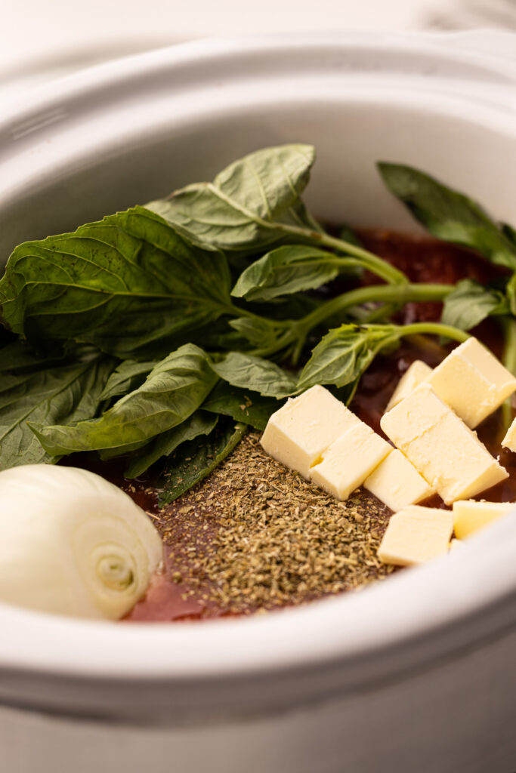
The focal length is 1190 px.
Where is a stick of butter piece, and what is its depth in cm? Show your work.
Position in the image: (442, 446)
Edge pixels: (398, 404), (488, 488)
Span in the image = √((488 − 398)² + (488 − 404)²) = 123 px
Actual span ≈ 4.0 cm
Depth = focal length × actual span / span in the image = 1190 × 4.0 / 123 = 38.7 cm
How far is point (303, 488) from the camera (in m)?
0.388
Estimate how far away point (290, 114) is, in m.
0.466
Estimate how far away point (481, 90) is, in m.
0.457
